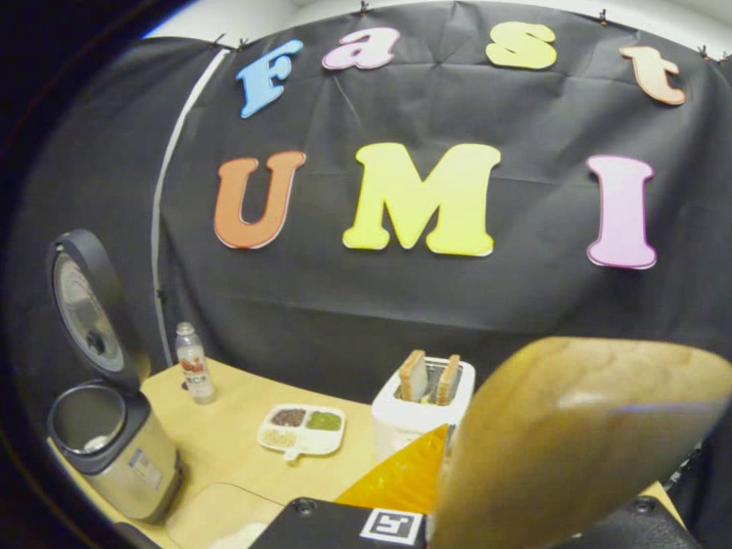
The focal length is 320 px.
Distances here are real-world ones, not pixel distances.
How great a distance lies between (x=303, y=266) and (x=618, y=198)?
783 millimetres

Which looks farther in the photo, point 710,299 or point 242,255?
point 242,255

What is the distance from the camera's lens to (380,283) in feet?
2.447

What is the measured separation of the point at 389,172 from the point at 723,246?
2.914 feet

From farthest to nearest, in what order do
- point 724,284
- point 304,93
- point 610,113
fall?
point 304,93 → point 610,113 → point 724,284

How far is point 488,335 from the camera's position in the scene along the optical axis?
25.07 inches

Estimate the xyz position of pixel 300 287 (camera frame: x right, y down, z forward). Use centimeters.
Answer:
(-17.1, 3.4, 80.7)

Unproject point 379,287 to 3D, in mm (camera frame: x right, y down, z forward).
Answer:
(31, 34, 746)

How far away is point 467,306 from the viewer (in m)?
0.661

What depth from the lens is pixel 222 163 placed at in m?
0.851

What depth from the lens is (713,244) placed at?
39.4 centimetres

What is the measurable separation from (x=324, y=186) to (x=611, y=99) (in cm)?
81.8

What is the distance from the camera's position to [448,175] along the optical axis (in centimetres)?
70.6

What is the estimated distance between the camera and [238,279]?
2.759 ft

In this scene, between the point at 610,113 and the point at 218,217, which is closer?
the point at 610,113

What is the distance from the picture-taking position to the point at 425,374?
1.510 feet

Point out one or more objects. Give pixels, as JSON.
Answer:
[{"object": "wooden spoon", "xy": [569, 454]}]

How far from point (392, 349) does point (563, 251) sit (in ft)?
1.535
